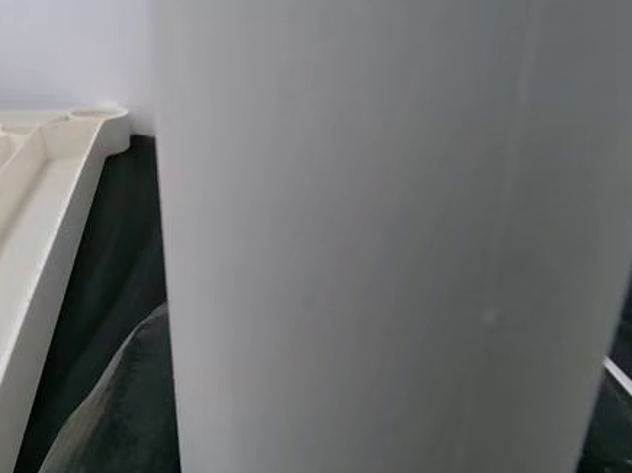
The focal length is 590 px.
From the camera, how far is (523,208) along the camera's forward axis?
5.1 cm

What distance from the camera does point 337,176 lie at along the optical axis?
0.164 ft

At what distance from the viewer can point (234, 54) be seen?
4.9 cm

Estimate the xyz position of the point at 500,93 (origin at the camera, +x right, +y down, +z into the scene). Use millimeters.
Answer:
(15, -11, 48)

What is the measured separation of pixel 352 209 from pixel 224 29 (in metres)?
0.018

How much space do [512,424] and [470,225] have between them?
0.022 m

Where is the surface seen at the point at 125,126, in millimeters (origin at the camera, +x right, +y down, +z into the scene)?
(-180, -104, 547)

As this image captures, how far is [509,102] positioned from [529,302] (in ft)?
0.060

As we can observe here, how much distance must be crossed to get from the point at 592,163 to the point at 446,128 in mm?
13

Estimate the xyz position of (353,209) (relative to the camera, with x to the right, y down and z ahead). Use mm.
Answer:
(3, -2, 51)

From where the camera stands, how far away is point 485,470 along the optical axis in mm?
60

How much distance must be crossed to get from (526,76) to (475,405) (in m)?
0.030

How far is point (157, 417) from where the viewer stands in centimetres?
6.0

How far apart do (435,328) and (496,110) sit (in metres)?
0.020

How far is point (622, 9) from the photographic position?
0.155ft

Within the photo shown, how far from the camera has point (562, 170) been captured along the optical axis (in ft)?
0.167

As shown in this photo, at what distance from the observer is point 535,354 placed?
0.187 ft

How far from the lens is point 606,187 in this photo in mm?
53
